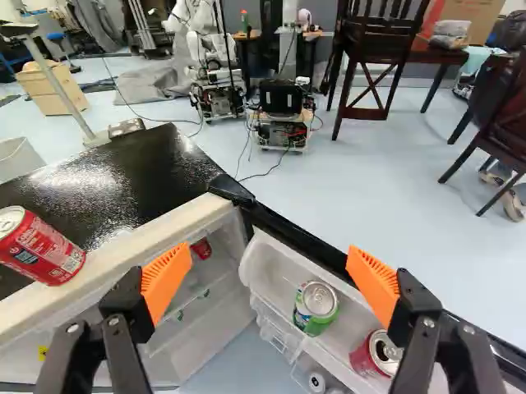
To spot the red can at pixel (52, 254) near the beginning of an edge-to-edge sweep of the photo, should the sweep begin at the right or left edge?
=> left
If a printed copy of the photo were rotated by 180 degrees twice, where would the red can at pixel (52, 254) be, right or left?
=> left
